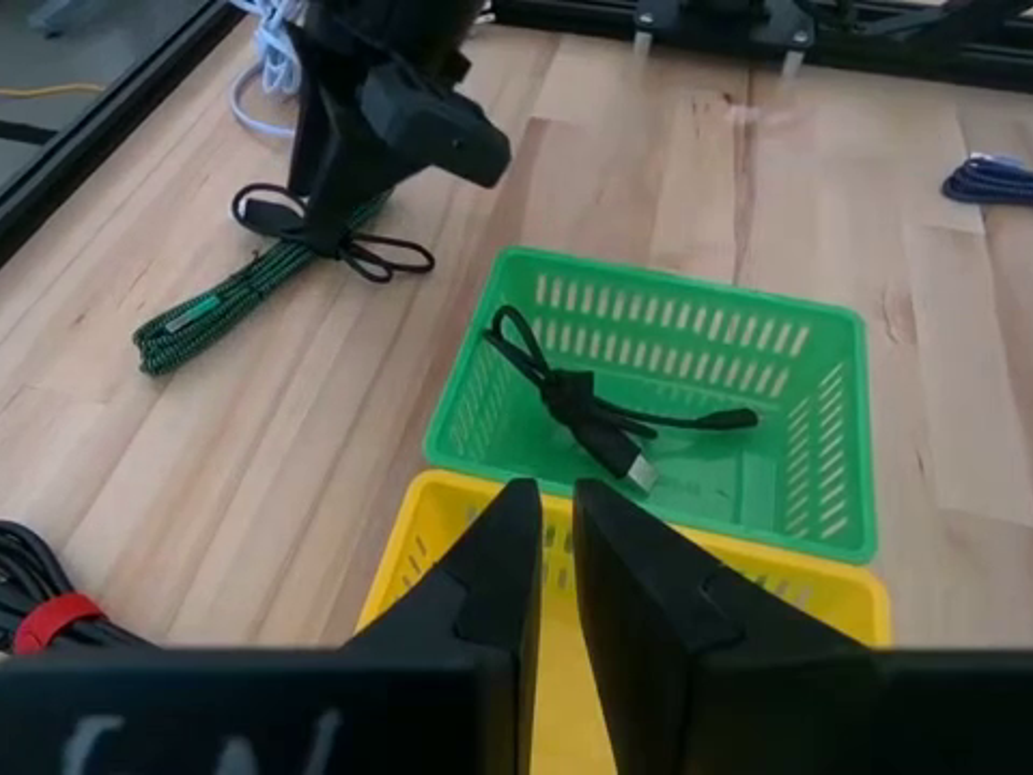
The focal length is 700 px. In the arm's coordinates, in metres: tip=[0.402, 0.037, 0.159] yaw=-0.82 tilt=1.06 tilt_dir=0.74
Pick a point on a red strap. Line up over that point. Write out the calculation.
Red strap: at (72, 606)
Going straight down, the gripper lands at: (525, 765)
Error right in the picture ≈ -0.159 m
Error up in the picture ≈ 0.044 m
Picture right, in the arm's axes = (cos(yaw), sin(yaw)) = (cos(-0.82), sin(-0.82)) = (0.682, -0.731)
Picture up, in the arm's axes = (-sin(yaw), cos(yaw)) = (0.731, 0.682)
Move = error right * picture right + error up * picture up = -0.159 * (0.682, -0.731) + 0.044 * (0.731, 0.682) = (-0.076, 0.146) m
Goal = tip + move = (0.402, 0.037) + (-0.076, 0.146) = (0.326, 0.183) m
Distance to move = sqrt((-0.076)^2 + 0.146^2) = 0.165 m
Lined up already (within 0.02 m)? 0.165 >= 0.02, so no
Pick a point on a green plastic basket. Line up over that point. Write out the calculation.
Green plastic basket: at (694, 347)
Going straight down, the gripper lands at: (525, 765)
Error right in the picture ≈ 0.078 m
Error up in the picture ≈ 0.160 m
Picture right, in the arm's axes = (cos(yaw), sin(yaw)) = (cos(-0.82), sin(-0.82)) = (0.682, -0.731)
Picture up, in the arm's axes = (-sin(yaw), cos(yaw)) = (0.731, 0.682)
Move = error right * picture right + error up * picture up = 0.078 * (0.682, -0.731) + 0.160 * (0.731, 0.682) = (0.170, 0.052) m
Goal = tip + move = (0.402, 0.037) + (0.170, 0.052) = (0.572, 0.089) m
Distance to move = sqrt(0.170^2 + 0.052^2) = 0.178 m
Lined up already (within 0.02 m)? 0.178 >= 0.02, so no
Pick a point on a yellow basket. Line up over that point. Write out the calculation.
Yellow basket: at (827, 588)
Going straight down, the gripper lands at: (525, 765)
Error right in the picture ≈ 0.095 m
Error up in the picture ≈ 0.039 m
Picture right, in the arm's axes = (cos(yaw), sin(yaw)) = (cos(-0.82), sin(-0.82)) = (0.682, -0.731)
Picture up, in the arm's axes = (-sin(yaw), cos(yaw)) = (0.731, 0.682)
Move = error right * picture right + error up * picture up = 0.095 * (0.682, -0.731) + 0.039 * (0.731, 0.682) = (0.093, -0.043) m
Goal = tip + move = (0.402, 0.037) + (0.093, -0.043) = (0.495, -0.006) m
Distance to move = sqrt(0.093^2 + (-0.043)^2) = 0.102 m
Lined up already (within 0.02 m)? 0.102 >= 0.02, so no
